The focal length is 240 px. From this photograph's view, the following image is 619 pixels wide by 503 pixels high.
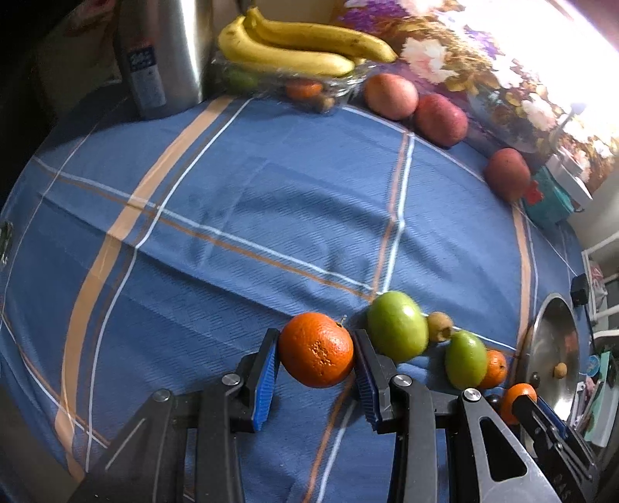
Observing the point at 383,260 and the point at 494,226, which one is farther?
the point at 494,226

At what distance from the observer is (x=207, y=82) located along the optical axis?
0.20 m

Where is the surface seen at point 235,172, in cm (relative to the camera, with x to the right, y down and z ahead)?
(-6.8, -8.7, 18.7)

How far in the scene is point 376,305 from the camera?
151 mm

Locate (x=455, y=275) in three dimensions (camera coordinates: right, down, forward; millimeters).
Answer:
(133, 3, 194)

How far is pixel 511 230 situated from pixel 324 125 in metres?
0.27

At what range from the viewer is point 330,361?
9.2 cm

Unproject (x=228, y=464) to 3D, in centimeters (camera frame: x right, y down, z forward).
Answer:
(-2.0, 4.6, 4.0)

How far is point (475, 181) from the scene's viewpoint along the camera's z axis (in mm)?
248

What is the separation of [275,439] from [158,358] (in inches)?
3.89

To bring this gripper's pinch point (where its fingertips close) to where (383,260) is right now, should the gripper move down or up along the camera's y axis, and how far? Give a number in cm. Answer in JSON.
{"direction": "up", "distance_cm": 4.4}

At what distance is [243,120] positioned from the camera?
8.27 inches

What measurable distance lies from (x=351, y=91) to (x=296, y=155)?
0.371ft

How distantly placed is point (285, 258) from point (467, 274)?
17.3 cm

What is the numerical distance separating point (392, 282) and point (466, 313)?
8.4cm

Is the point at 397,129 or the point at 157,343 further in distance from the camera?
the point at 397,129

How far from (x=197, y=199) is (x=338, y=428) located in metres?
0.21

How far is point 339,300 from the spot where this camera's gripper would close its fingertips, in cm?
4.5

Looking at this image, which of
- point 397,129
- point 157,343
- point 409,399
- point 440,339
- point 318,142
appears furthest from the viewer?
point 397,129

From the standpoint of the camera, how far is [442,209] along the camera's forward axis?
0.708 ft

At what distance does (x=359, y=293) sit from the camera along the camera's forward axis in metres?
0.17

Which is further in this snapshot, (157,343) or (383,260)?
(383,260)

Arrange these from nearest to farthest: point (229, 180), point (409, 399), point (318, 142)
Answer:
1. point (409, 399)
2. point (229, 180)
3. point (318, 142)

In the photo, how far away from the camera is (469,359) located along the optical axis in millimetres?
141

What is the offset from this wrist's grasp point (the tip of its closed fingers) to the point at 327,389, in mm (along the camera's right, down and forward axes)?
(10, 45, 18)

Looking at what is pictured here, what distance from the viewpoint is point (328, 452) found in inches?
5.24

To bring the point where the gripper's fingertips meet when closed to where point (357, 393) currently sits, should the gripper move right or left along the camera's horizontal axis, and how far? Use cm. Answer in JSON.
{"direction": "right", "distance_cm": 3.1}
